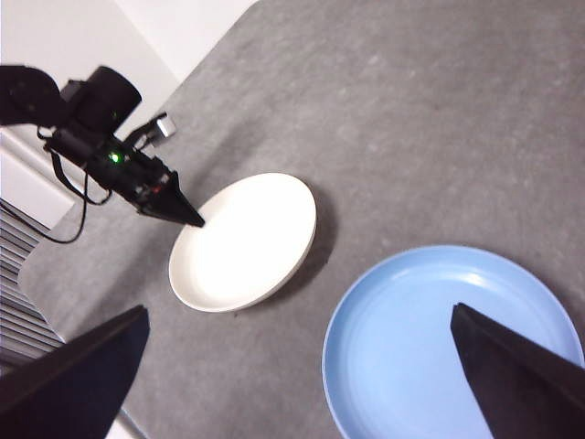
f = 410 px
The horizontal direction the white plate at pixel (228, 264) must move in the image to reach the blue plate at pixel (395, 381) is right.
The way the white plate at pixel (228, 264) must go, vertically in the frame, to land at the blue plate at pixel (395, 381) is down.
